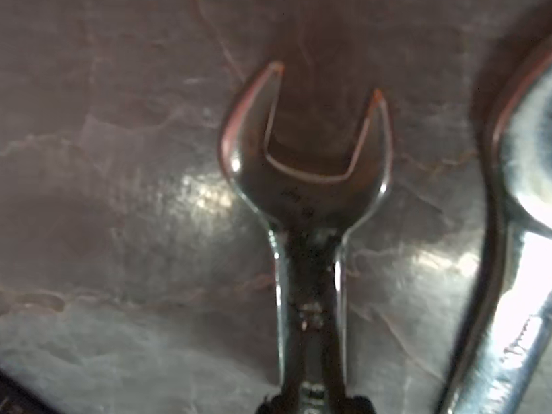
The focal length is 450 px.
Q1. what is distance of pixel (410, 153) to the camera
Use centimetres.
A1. 7.9 cm

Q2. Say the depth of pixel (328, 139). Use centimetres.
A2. 8.0 cm

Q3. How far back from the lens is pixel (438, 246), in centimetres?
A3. 8.6 cm

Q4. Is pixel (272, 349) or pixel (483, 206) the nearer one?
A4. pixel (483, 206)

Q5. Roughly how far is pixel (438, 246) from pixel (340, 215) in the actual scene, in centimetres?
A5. 2.3 cm

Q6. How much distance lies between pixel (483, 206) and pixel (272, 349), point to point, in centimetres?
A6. 5.4 cm

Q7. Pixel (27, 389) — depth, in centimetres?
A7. 12.2 cm

